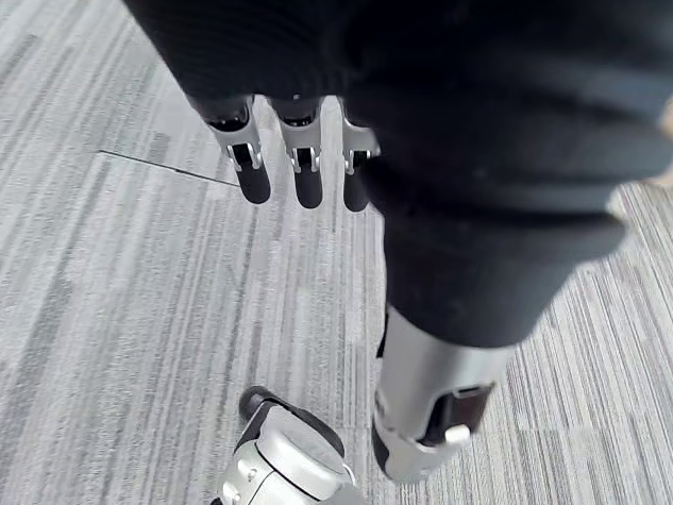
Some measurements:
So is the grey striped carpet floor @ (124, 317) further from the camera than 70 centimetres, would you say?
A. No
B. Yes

A

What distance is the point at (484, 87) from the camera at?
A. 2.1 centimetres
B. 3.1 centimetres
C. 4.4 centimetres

C

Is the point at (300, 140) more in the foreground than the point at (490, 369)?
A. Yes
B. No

B

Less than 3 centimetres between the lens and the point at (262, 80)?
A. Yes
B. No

B

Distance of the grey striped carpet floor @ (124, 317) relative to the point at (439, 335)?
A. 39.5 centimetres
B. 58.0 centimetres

B

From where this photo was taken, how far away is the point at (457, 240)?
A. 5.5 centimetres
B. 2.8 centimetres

A

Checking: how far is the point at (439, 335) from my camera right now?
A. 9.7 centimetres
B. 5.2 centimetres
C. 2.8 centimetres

A

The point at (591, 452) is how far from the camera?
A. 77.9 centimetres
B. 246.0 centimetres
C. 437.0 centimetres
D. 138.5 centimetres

A

